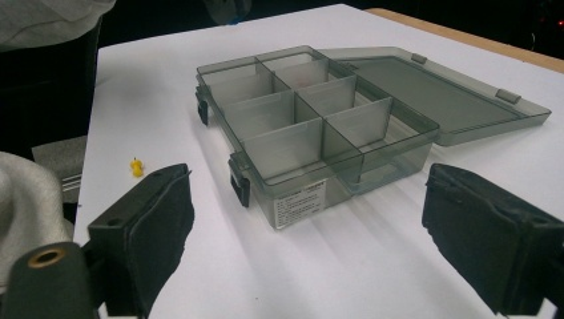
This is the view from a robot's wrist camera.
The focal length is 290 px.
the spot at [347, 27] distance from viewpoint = 49.6 cm.
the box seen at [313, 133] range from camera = 21.2 cm.
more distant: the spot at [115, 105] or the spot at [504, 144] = The spot at [115, 105].
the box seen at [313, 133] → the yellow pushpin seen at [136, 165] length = 14.5 cm.
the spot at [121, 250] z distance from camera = 6.0 cm.
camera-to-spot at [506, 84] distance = 31.5 cm.
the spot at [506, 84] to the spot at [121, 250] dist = 39.3 cm.
